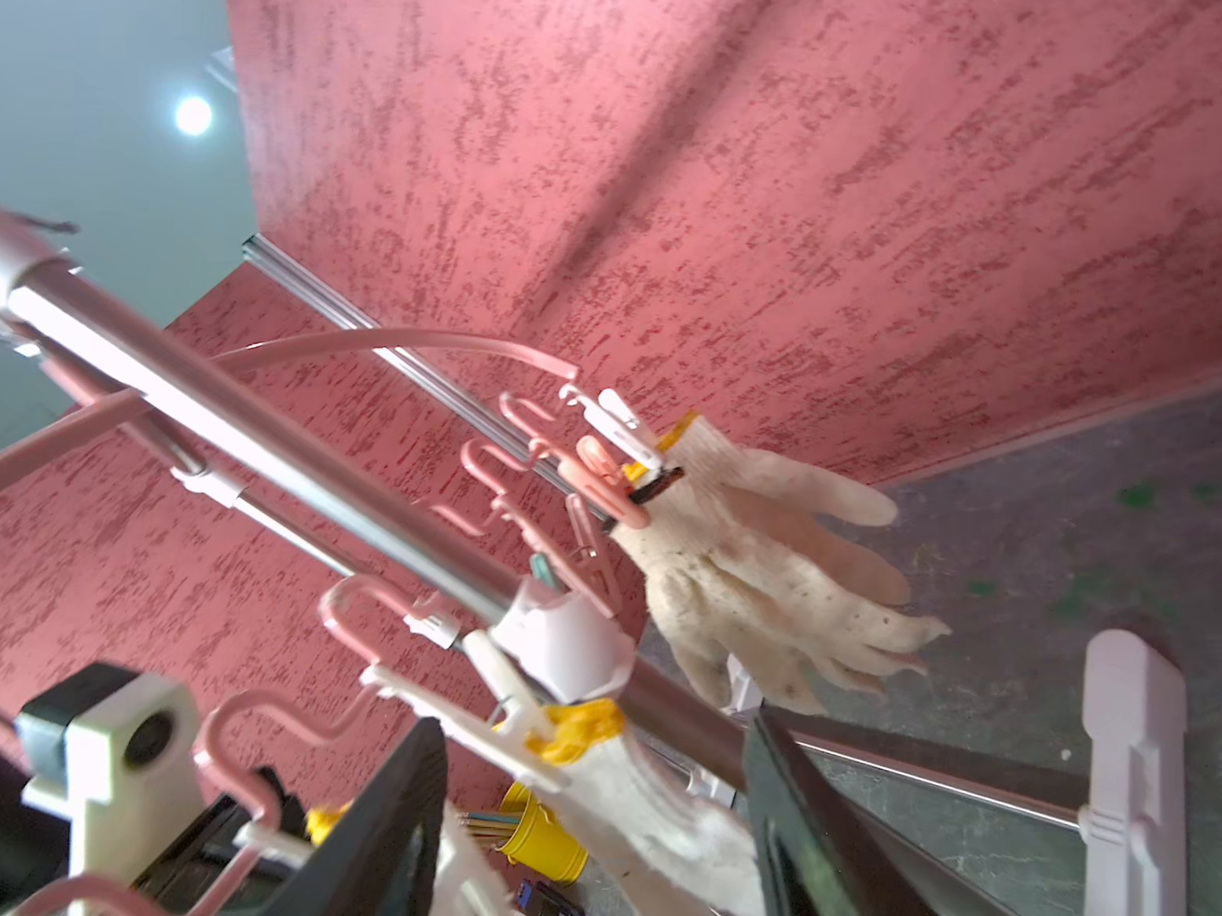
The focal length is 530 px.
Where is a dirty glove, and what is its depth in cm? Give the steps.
Pixel: (755, 572)
Edge pixels: (652, 618), (892, 502)
Span in the image = √((892 − 652)² + (618 − 502)²) = 267 px
Physical span ≈ 15.7 cm
Distance = focal length × physical span ÷ span in the image = 530 × 15.7 ÷ 267 = 31.2 cm
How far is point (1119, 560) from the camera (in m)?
0.417
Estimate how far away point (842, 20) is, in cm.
37.7
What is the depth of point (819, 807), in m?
0.071
